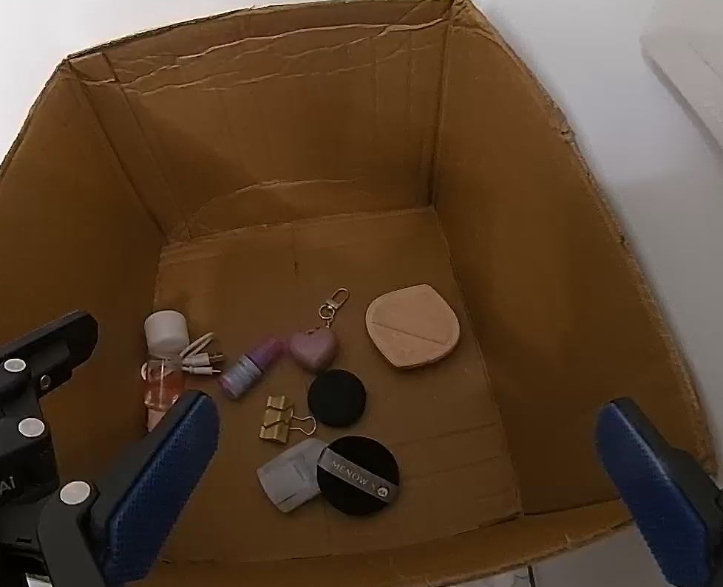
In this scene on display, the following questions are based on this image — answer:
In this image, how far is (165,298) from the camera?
37.6 cm

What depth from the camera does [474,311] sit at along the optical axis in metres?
0.331

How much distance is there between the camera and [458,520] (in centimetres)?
28.0

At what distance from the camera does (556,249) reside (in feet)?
0.637

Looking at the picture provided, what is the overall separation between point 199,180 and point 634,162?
31.0 cm

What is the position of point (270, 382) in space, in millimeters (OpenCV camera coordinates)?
(-70, 69, 343)

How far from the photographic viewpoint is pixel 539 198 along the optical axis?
20.3 cm

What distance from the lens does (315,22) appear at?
25.7cm

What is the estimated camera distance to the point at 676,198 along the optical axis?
0.115m

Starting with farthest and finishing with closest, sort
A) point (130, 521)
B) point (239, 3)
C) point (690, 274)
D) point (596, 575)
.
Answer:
1. point (239, 3)
2. point (596, 575)
3. point (690, 274)
4. point (130, 521)

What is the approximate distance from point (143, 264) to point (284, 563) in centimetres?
25.6

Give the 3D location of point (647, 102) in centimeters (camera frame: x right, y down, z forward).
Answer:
(9.3, -6.3, 12.0)

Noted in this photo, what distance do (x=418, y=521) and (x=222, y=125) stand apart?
1.028 ft

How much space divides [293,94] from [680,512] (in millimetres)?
324

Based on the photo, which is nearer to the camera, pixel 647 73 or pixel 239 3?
pixel 647 73

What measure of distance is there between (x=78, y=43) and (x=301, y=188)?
8.74 inches

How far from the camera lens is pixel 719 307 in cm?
10.1

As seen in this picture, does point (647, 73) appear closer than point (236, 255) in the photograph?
Yes

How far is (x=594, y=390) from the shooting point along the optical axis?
174mm

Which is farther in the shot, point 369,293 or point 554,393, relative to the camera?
point 369,293

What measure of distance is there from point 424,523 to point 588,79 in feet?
0.919

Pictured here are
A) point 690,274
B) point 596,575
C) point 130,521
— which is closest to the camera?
point 130,521

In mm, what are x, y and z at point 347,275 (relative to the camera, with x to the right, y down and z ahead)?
(-11, -14, 382)
